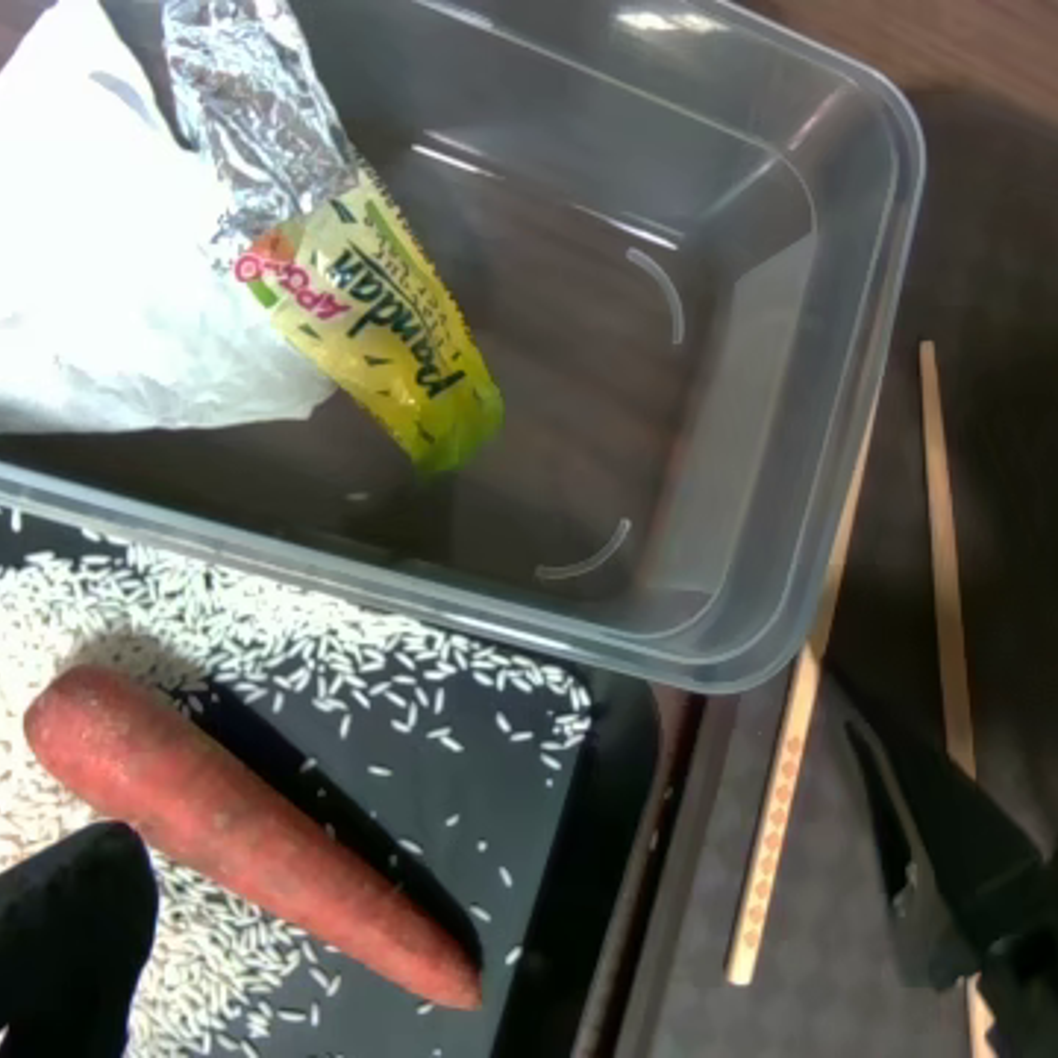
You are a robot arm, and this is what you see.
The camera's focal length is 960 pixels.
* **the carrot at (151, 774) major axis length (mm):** 129
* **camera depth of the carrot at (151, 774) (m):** 0.22
